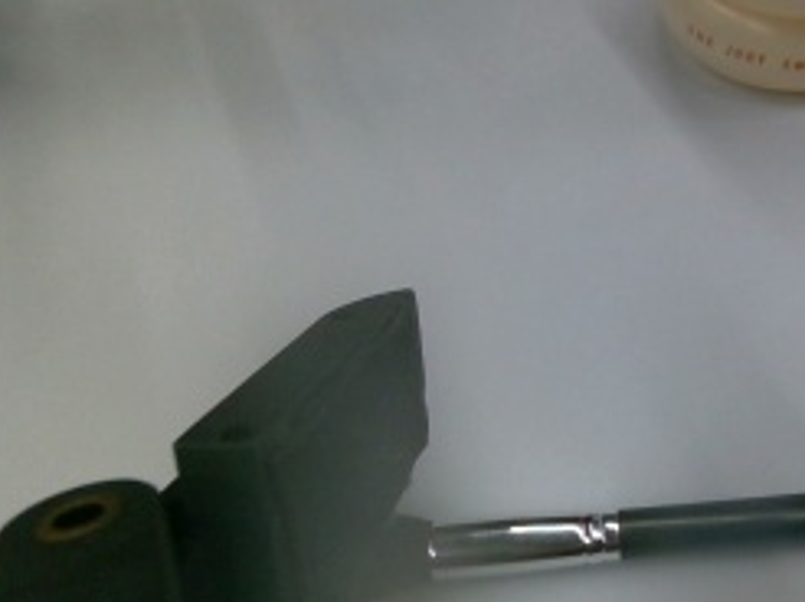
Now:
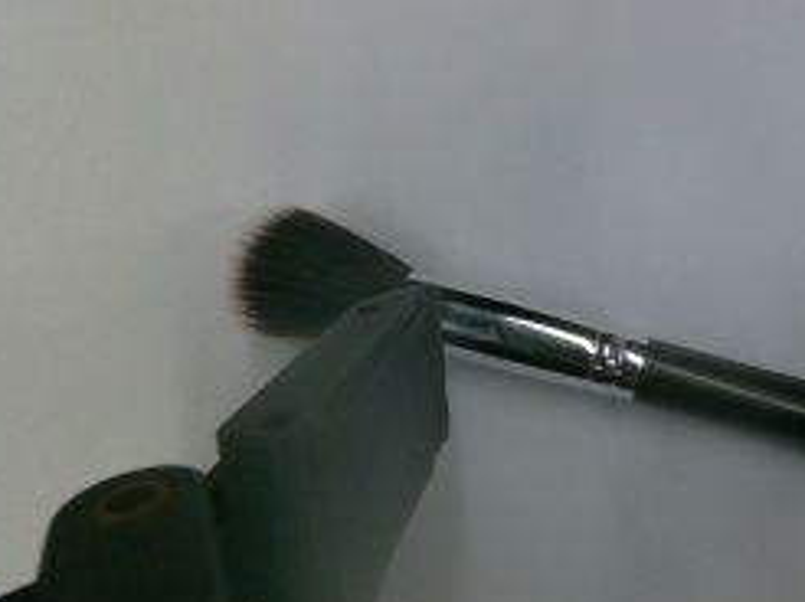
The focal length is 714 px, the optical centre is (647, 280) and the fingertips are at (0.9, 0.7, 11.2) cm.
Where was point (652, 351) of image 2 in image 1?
[623, 517]
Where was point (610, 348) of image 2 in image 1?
[593, 525]
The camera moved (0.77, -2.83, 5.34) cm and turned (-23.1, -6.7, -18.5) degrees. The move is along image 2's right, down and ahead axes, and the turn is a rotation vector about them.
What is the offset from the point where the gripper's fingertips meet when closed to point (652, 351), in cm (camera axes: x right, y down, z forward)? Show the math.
In image 1: (623, 517)
Lens distortion: small
Corrected for the turn = (623, 517) rotated by (23.1, 6.7, 18.5) degrees = (680, 220)
Shift in y = 220 - 351 = -131 px
Pixels from centre = 220 - 280 = -60 px
Depth = (focal length * move down - pixels from centre * move ahead) / shift = (714 * (-2.83) - (-60) * 5.34) / (-131) = (-2020.62 - (-320.4)) / (-131) = -1700.22 / (-131) = 13.0 cm
Right of the camera = (x - centre x) * depth / focal length = (652 - 647) * 13.0 / 714 = 0.1 cm
Down from the camera = (y - centre y) * depth / focal length = (351 - 280) * 13.0 / 714 = 1.3 cm
From the fingertips = (right, down, depth) - fingertips = (0.1, 1.3, 13.0) - (0.9, 0.7, 11.2) = (-0.8, 0.6, 1.8) cm
Between the fingers? maybe
